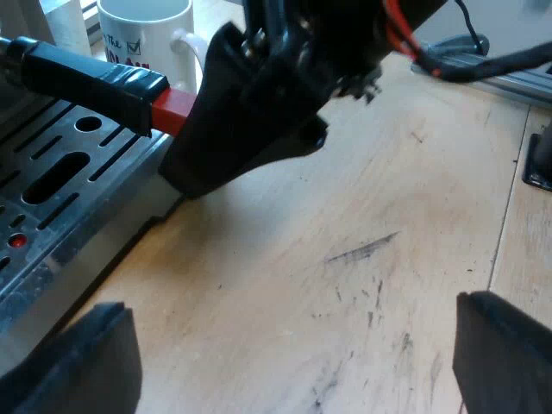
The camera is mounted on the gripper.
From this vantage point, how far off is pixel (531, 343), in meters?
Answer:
0.090 m
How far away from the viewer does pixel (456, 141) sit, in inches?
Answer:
20.1 in
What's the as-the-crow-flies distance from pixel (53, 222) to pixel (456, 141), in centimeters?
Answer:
36.9 cm
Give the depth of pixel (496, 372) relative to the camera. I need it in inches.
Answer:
3.9 in
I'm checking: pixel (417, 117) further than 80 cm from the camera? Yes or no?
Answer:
No
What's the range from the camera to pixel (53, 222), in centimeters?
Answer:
32.5 cm
